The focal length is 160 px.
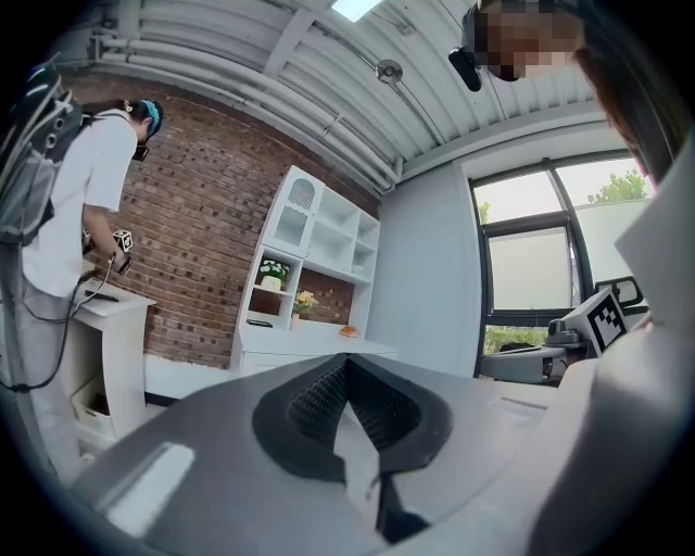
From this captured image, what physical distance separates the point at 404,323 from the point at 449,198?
4.460 feet

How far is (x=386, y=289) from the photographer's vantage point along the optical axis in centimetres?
173.2

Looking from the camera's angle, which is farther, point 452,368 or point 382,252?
point 382,252

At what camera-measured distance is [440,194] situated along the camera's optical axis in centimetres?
155.2

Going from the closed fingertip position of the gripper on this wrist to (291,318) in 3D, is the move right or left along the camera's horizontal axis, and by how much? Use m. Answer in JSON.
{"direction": "left", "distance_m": 0.427}

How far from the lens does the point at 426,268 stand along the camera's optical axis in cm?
146.4

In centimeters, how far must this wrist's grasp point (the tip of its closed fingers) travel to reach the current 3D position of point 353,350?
88.6

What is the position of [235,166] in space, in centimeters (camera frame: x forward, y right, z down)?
(103.1, -92.2, -88.8)

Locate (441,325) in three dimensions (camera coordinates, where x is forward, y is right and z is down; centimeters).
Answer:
(121.2, 76.2, 40.9)

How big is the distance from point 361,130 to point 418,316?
2.110 metres

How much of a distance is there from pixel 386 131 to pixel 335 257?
1.601 metres

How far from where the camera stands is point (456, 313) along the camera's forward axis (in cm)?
115.2

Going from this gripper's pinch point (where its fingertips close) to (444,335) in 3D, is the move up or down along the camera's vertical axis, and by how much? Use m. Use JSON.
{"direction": "down", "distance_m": 0.426}

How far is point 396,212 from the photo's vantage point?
1.962m

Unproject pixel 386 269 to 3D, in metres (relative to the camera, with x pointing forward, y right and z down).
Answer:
(1.814, 0.422, -0.064)

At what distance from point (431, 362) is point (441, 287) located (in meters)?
0.637

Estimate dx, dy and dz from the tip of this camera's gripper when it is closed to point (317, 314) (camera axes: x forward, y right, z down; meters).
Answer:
(1.371, -0.294, 0.307)

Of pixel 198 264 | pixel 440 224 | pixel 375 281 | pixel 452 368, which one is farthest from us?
pixel 375 281

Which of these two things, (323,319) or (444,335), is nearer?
(444,335)

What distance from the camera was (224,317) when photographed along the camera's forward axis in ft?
3.222

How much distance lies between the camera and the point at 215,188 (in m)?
0.948

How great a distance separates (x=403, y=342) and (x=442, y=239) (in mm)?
1039

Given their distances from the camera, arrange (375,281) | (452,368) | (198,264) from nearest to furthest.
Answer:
(198,264), (452,368), (375,281)

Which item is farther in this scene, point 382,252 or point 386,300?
point 382,252

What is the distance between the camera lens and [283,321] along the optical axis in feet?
3.390

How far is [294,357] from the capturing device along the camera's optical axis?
2.125ft

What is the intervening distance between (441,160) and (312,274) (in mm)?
1955
